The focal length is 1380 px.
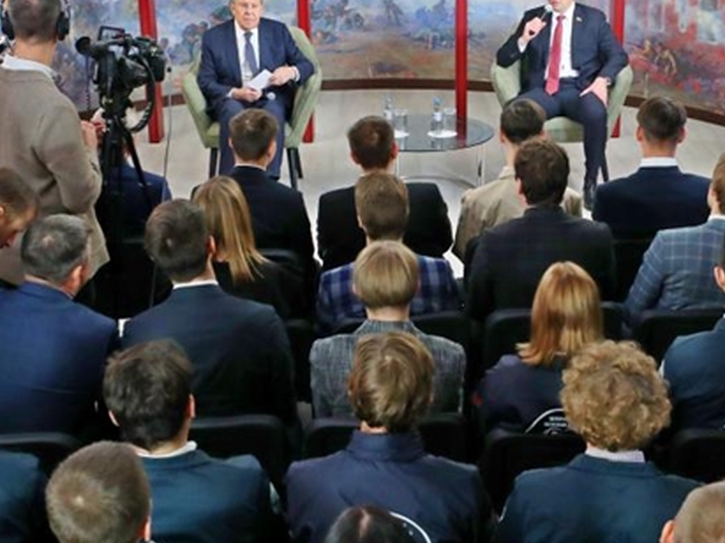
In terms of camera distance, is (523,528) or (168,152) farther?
(168,152)

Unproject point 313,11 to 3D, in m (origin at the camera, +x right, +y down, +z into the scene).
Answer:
(-0.38, -1.98, 10.53)

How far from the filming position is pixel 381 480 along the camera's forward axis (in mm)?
2996

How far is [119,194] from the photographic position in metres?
5.75

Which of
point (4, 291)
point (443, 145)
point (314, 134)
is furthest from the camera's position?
point (314, 134)

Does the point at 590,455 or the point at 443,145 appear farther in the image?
the point at 443,145

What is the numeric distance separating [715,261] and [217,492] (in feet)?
6.52

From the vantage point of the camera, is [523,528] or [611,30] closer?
[523,528]

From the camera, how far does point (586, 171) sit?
25.4 ft

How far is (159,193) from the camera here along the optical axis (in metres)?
6.32

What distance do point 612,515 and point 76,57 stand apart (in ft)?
24.9

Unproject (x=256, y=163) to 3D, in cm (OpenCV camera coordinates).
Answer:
(-41, -43, 541)

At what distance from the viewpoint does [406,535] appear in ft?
7.32

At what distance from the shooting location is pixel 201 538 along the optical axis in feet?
9.80

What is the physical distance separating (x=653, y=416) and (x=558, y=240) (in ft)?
5.33

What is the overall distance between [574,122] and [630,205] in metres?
2.66

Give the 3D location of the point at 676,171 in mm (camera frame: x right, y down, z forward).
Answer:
(1183, -376, 5165)

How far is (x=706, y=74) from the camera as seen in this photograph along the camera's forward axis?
9.54 m

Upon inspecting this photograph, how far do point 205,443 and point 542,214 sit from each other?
1.59m

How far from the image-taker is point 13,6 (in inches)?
200

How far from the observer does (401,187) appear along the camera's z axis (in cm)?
456

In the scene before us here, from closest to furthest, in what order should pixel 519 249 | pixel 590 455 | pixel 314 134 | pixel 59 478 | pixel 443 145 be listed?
pixel 59 478 < pixel 590 455 < pixel 519 249 < pixel 443 145 < pixel 314 134

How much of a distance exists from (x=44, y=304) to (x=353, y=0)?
7.15 m
